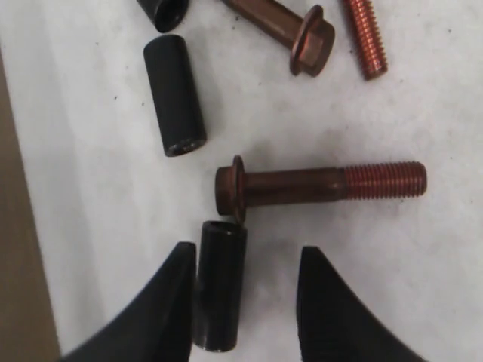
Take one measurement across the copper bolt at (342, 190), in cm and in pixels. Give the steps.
Physical size ≈ 6.9 cm
Endpoints: (215, 190), (425, 190)
Size in the image = 425 - 215 = 210 px
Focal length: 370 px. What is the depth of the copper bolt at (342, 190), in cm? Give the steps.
Distance from the camera = focal length * physical size / size in the image = 370 * 6.9 / 210 = 12.2 cm
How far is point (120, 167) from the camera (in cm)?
15.5
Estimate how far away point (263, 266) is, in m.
0.138
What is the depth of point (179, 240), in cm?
14.7
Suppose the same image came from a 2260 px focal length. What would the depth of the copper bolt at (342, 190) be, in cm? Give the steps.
Distance from the camera = focal length * physical size / size in the image = 2260 * 6.9 / 210 = 74.3 cm
